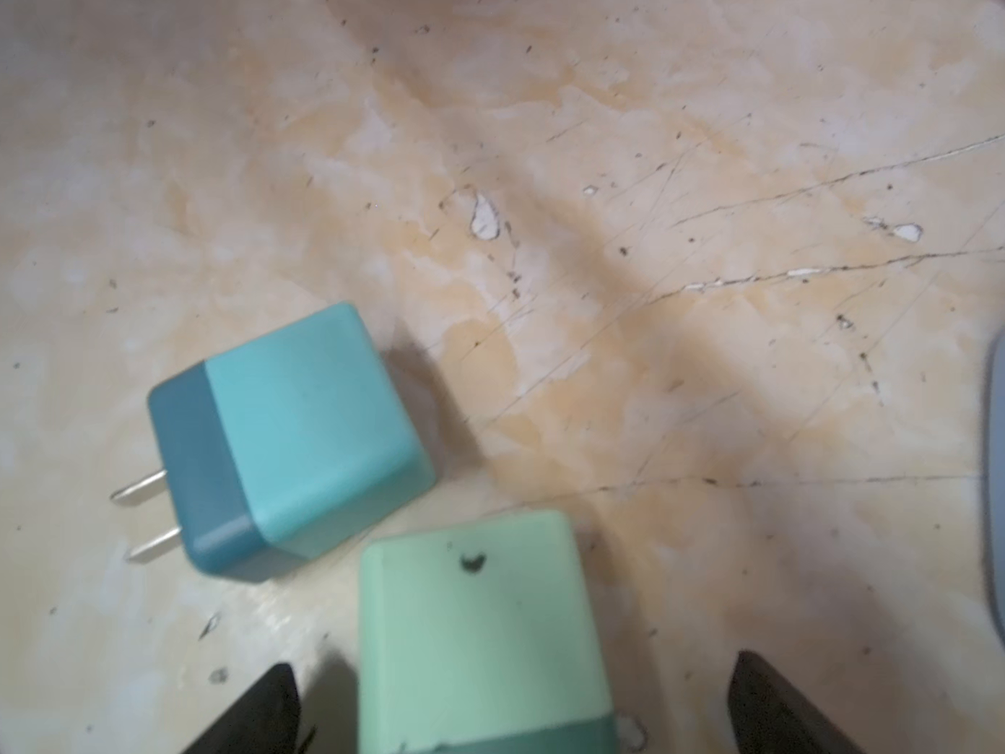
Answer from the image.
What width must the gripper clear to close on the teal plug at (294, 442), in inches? 1.8 in.
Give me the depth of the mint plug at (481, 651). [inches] 3.1 in.
